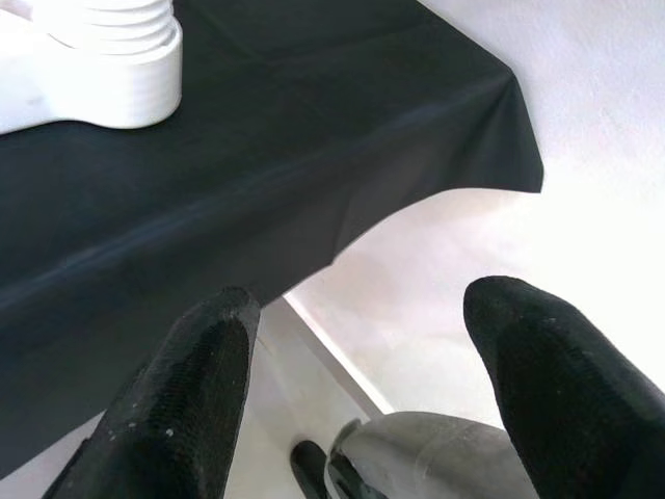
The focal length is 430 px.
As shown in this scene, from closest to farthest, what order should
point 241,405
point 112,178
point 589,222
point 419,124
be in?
point 241,405, point 112,178, point 419,124, point 589,222

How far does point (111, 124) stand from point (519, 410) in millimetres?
205

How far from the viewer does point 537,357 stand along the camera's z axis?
73 mm

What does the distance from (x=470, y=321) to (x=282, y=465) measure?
0.782 meters

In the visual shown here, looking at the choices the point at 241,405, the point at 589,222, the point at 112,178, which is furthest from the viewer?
the point at 589,222

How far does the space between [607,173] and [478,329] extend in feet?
1.046

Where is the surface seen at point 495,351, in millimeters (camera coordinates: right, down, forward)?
(32, 21, 86)

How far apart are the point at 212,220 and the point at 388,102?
0.145m

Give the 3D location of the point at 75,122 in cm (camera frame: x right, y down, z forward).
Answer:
(-12.4, -6.0, 19.5)

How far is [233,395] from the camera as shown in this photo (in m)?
0.078

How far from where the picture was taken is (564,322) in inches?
2.90

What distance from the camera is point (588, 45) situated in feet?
1.010

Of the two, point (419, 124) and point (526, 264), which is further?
point (526, 264)

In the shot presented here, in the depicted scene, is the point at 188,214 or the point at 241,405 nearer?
the point at 241,405

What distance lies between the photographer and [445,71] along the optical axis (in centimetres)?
31.7

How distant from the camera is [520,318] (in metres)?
0.079

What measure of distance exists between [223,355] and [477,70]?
32.9 cm

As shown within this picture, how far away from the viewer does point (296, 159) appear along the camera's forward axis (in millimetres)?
229

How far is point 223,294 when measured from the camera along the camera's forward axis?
8.9 cm

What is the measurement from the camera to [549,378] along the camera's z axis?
6.9 centimetres

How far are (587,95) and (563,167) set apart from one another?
0.062m

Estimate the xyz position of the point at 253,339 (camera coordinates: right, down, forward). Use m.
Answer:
(-0.019, 0.021, 0.096)

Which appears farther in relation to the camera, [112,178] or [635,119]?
[635,119]
